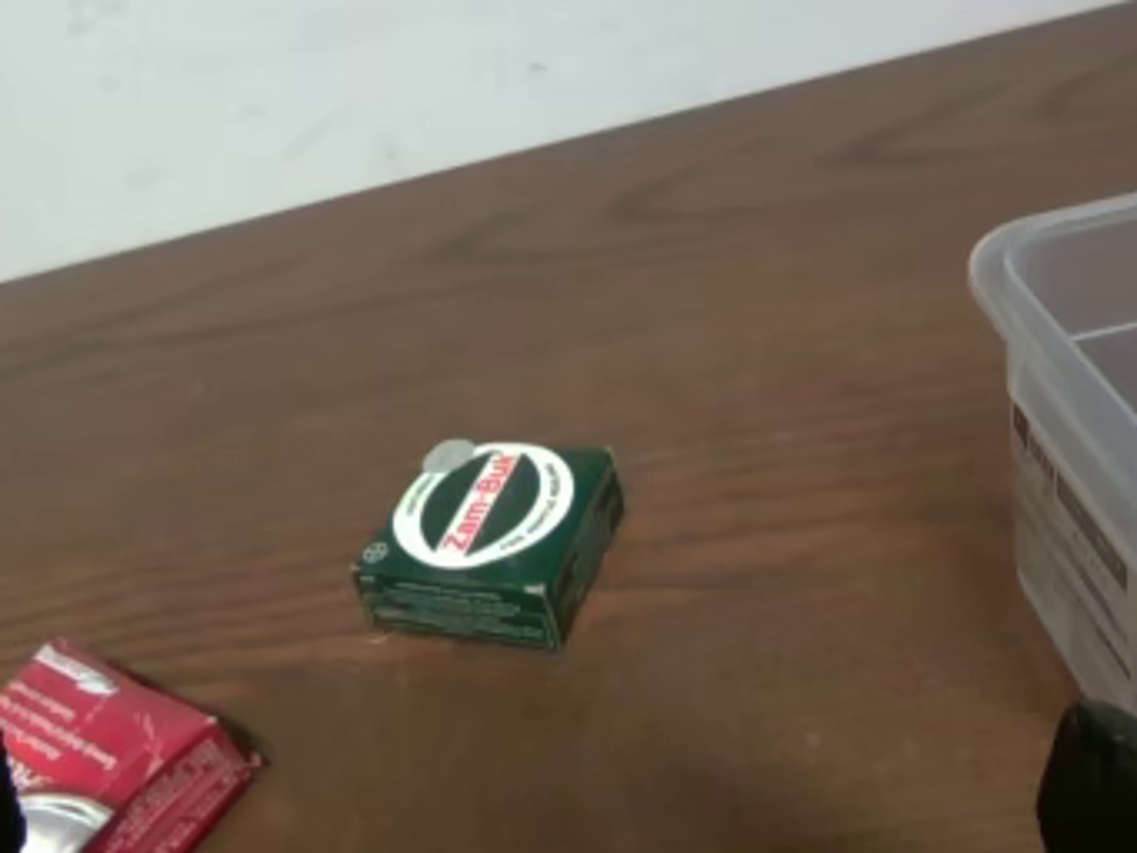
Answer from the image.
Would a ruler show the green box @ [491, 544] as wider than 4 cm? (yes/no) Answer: Yes.
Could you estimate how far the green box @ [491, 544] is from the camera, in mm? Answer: About 314 mm.
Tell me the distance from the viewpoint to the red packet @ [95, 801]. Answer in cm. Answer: About 26.1 cm.
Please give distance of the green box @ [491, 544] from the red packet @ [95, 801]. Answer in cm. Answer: About 12.2 cm.
